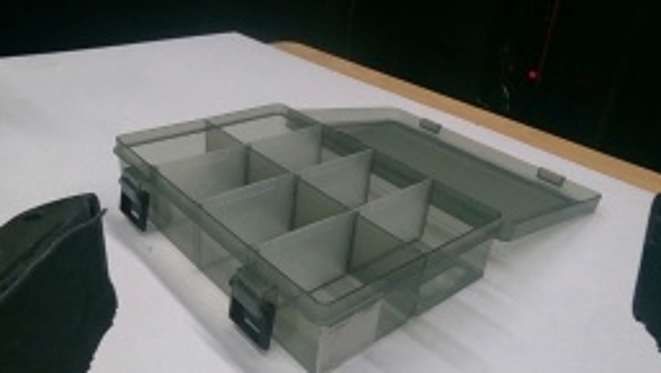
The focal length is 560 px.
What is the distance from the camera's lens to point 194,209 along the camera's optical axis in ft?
0.912

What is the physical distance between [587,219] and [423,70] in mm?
1288

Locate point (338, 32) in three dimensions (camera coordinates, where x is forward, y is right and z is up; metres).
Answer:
(1.431, 0.019, 0.397)

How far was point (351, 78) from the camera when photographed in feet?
2.114

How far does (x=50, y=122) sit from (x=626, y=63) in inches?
61.89

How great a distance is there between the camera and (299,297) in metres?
0.224

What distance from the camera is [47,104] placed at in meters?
0.483

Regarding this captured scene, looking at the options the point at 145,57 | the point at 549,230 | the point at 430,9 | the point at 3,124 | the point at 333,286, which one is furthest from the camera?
the point at 430,9

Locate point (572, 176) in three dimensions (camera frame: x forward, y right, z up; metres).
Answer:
(0.454, 0.195, 0.009)

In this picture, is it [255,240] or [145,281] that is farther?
[255,240]

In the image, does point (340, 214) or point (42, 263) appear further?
point (340, 214)

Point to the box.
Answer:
[304,222]

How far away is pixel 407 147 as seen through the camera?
450 mm

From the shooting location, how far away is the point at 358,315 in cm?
23.2

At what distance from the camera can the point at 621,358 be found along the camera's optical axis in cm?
27.1

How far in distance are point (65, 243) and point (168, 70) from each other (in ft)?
1.840

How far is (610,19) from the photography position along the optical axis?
1.562 metres

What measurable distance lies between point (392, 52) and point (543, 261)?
1296mm
